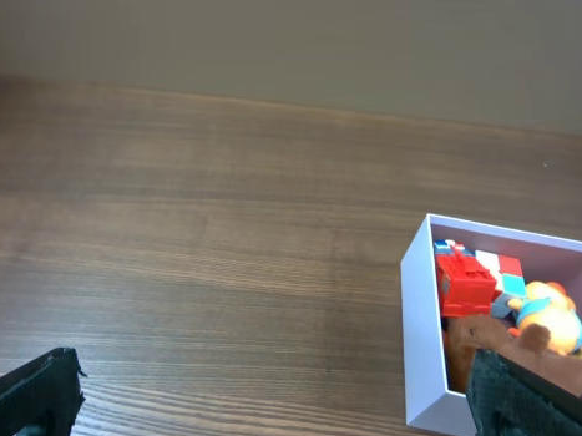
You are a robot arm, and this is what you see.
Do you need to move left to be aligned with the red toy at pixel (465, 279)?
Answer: no
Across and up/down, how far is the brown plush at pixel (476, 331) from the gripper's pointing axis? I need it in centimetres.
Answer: 18.2 centimetres right, 17.5 centimetres down
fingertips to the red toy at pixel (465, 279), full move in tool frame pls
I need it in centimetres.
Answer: 17.7 centimetres right, 13.9 centimetres down, 24.5 centimetres forward
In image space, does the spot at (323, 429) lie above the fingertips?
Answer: no
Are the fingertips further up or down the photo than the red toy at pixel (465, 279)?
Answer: down
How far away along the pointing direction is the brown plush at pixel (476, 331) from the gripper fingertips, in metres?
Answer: approximately 0.214 metres
